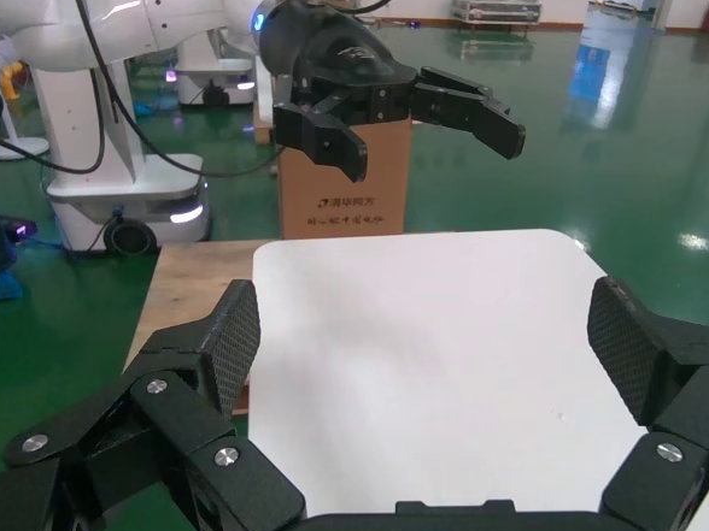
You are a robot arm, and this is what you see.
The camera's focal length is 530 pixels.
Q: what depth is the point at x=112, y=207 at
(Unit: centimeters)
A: Roughly 244.7 centimeters from the viewpoint.
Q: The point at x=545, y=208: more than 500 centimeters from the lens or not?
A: No.
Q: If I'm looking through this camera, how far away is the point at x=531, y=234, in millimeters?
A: Estimated at 956 millimeters.
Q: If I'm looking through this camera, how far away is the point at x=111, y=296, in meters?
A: It's about 2.213 meters away.
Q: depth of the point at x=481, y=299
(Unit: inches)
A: Maybe 31.6 inches.
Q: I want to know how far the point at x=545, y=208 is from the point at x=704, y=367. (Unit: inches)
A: It comes to 116.5 inches.
